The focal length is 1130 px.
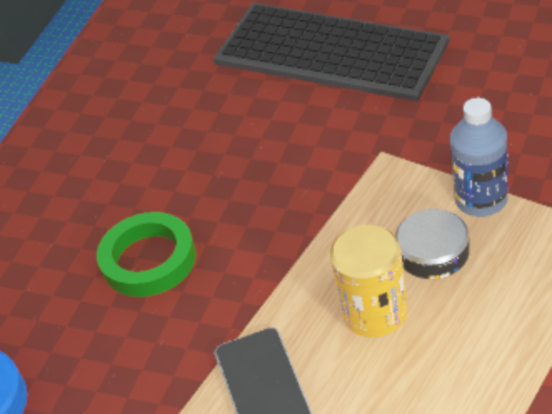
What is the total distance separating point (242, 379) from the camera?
1212 millimetres

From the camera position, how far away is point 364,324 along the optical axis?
1.212m

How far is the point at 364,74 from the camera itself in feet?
4.972

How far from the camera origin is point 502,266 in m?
1.269

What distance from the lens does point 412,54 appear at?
5.015ft
